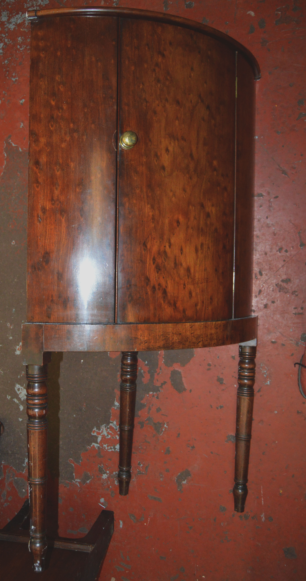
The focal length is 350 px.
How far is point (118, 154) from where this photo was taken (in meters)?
0.77

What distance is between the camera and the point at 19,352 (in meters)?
1.39

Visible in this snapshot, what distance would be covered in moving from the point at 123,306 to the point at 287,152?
2.99 feet

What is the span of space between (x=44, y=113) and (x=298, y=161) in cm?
91

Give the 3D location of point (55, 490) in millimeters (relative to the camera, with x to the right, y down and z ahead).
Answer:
(-387, 789, 1375)

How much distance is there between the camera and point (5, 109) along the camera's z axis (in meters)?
1.39

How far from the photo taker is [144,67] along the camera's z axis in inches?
31.0

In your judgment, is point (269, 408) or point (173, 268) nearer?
point (173, 268)

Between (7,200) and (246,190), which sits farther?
(7,200)

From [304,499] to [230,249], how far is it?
0.98 m

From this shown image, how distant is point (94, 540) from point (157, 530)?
0.93 feet

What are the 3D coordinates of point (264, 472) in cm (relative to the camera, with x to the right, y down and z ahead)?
(41, 66, 126)

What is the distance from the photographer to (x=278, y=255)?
1.27 metres

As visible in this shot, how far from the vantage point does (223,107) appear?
87cm

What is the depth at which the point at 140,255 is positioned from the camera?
775 millimetres

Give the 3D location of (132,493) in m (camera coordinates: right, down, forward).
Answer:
(-0.08, 0.78, 1.34)

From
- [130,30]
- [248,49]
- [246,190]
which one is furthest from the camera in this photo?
[248,49]

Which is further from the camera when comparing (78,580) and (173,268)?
(78,580)

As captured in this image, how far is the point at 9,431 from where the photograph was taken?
1404 mm

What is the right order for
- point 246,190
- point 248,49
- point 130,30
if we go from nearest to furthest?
point 130,30 → point 246,190 → point 248,49

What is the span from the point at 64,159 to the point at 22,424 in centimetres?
109

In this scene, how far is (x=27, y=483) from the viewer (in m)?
1.43

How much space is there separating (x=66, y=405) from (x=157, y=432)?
0.37 meters
